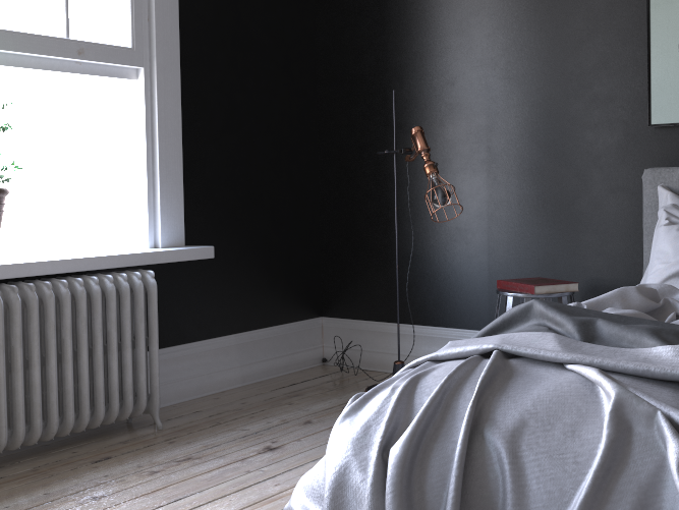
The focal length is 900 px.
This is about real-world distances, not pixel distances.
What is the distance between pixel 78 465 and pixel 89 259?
98cm

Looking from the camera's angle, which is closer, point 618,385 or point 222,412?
point 618,385

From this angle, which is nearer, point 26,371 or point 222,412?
point 26,371

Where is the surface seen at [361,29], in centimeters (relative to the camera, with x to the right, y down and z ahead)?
(15, -151, 598)

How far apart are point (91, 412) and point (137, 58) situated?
1.88 m

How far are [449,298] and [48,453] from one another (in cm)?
258

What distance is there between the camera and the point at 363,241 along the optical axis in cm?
609

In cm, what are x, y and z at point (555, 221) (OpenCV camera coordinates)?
(126, -20, 524)

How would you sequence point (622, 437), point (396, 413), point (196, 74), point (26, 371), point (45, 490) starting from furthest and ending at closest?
1. point (196, 74)
2. point (26, 371)
3. point (45, 490)
4. point (396, 413)
5. point (622, 437)

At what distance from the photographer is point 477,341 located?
9.99ft

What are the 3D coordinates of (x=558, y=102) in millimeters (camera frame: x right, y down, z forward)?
(1265, -883, 5173)

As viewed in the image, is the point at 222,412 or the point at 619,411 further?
the point at 222,412

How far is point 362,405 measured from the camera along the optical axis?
9.55ft

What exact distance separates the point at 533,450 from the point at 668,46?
308 cm

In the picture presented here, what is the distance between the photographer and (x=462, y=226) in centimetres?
562

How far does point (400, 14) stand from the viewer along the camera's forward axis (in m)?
5.79

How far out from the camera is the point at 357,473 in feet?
8.60

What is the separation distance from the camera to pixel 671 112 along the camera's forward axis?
4.74 meters

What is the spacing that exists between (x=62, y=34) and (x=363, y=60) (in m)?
2.15

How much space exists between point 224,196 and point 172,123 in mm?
691

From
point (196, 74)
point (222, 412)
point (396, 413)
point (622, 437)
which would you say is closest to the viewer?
point (622, 437)

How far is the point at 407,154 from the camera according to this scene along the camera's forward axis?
498cm

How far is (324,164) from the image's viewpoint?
625 centimetres
